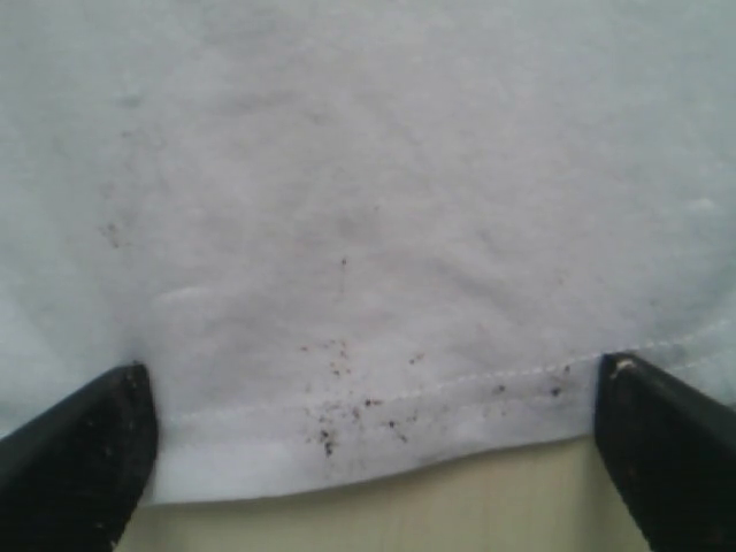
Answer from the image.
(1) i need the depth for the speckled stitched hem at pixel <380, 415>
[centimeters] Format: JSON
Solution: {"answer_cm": 12.3}
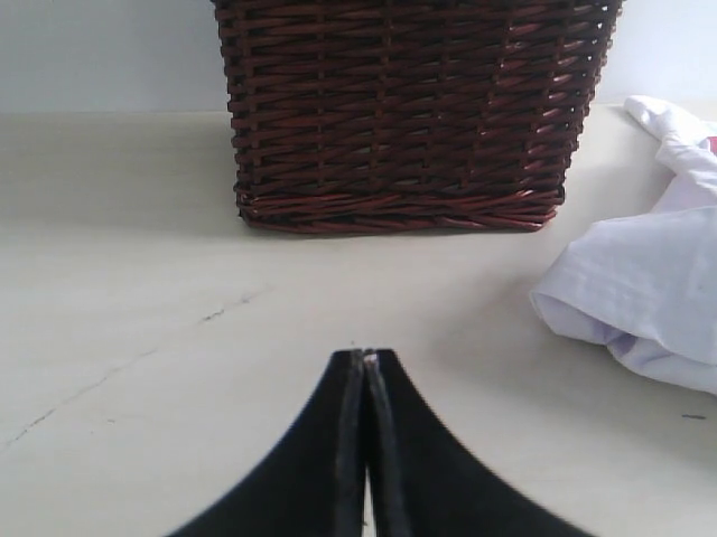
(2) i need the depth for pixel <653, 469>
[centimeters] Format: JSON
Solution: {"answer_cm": 29.7}
